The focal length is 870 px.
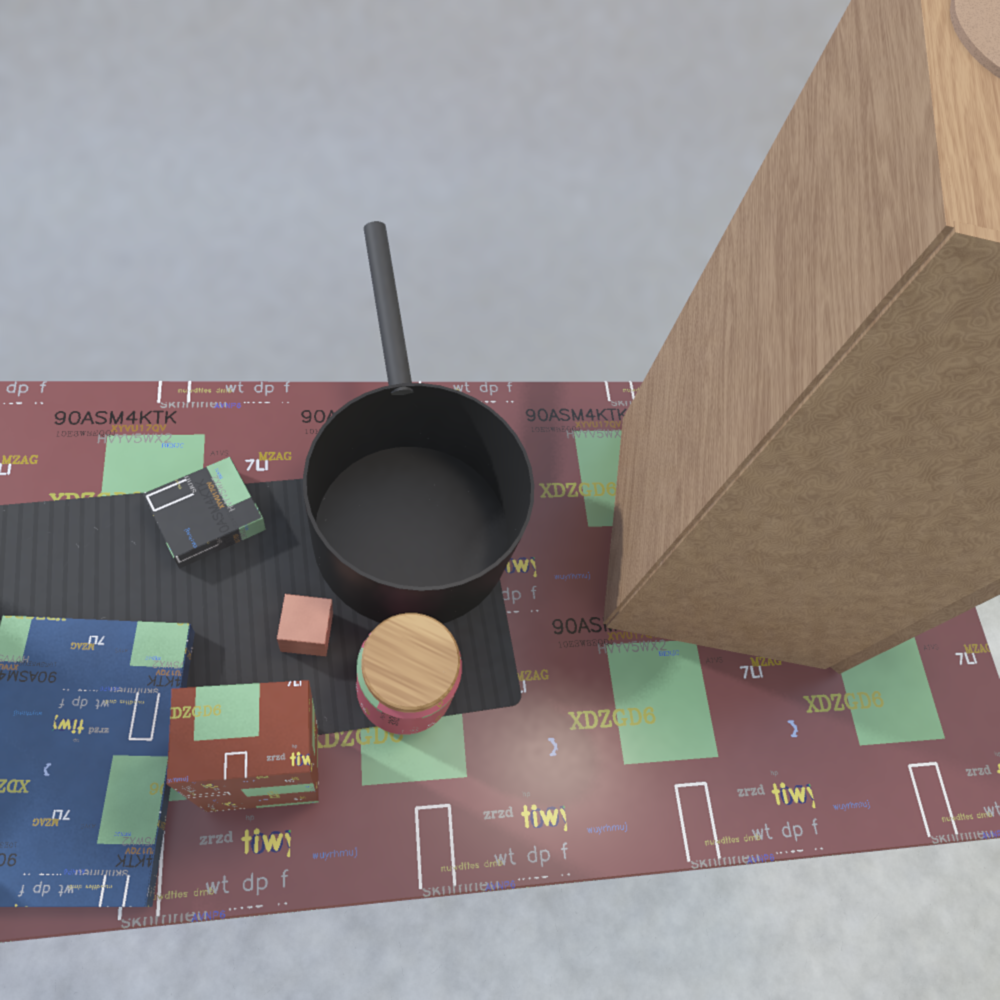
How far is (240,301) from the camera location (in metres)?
1.202

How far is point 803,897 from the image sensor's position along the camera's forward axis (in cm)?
155.8

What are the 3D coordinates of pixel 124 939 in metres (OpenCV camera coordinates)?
(-0.590, 0.691, 1.374)

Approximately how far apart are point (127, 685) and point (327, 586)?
19.0 cm

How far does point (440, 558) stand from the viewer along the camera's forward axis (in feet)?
2.780

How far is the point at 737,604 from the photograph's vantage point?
74.8cm

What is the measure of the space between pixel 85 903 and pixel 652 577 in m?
0.506

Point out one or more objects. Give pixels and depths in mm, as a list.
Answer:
- box (204, 512): 805 mm

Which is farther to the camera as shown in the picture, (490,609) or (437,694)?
(490,609)

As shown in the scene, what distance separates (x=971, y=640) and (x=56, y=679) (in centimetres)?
87.5

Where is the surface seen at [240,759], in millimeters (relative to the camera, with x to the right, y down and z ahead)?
(-172, 172, 581)

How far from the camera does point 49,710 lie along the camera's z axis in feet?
2.349

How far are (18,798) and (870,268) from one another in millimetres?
706

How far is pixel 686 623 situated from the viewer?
80.7cm

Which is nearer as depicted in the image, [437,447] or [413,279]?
[437,447]

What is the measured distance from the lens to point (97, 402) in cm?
86.8

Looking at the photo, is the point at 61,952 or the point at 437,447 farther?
the point at 61,952

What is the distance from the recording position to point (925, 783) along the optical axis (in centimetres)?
83.1
